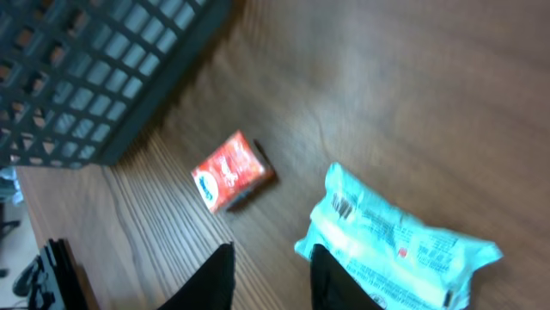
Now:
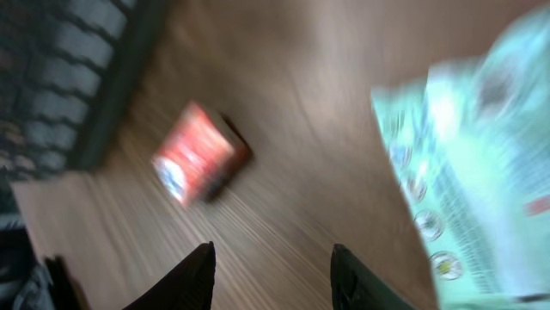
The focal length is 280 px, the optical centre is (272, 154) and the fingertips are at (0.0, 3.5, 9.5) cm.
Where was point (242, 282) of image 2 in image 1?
[254, 282]
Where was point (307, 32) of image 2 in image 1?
[334, 85]
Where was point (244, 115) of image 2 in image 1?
[273, 144]
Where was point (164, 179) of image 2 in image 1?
[199, 187]
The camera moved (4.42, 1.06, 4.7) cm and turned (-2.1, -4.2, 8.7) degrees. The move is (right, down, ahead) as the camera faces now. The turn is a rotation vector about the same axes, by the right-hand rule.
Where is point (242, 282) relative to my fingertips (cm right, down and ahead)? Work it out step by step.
In image 1: (254, 282)
Lens distortion: small
Corrected for the turn = (254, 282) rotated by (2.1, 4.2, -8.7) degrees = (293, 270)
Disparity in x = 293 - 242 = 51 px
Pixels from centre = 293 - 272 = 21 px
Depth = (focal length * move right - pixels from centre * move ahead) / disparity = (280 * 4.42 - 21 * 4.7) / 51 = (1237.6 - 98.7) / 51 = 1138.9 / 51 = 22.3 cm
Right of the camera = (x - centre x) * depth / focal length = (242 - 272) * 22.3 / 280 = -2.4 cm
Down from the camera = (y - centre y) * depth / focal length = (282 - 154) * 22.3 / 280 = 10.2 cm
Offset = (right, down, depth) - fingertips = (-2.4, 10.2, 22.3) - (0.0, 3.5, 9.5) = (-2.4, 6.7, 12.8) cm
Would closing now pinch that exact spot? no
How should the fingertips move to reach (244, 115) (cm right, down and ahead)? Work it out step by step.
In image 1: (273, 144)
Lens distortion: small
Corrected for the turn = (273, 144) rotated by (2.1, 4.2, -8.7) degrees = (291, 132)
Disparity in x = 291 - 244 = 47 px
Pixels from centre = 291 - 272 = 19 px
Depth = (focal length * move right - pixels from centre * move ahead) / disparity = (280 * 4.42 - 19 * 4.7) / 47 = (1237.6 - 89.3) / 47 = 1148.3 / 47 = 24.4 cm
Right of the camera = (x - centre x) * depth / focal length = (244 - 272) * 24.4 / 280 = -2.4 cm
Down from the camera = (y - centre y) * depth / focal length = (115 - 154) * 24.4 / 280 = -3.4 cm
Offset = (right, down, depth) - fingertips = (-2.4, -3.4, 24.4) - (0.0, 3.5, 9.5) = (-2.4, -6.9, 14.9) cm
Would closing now pinch that exact spot? no
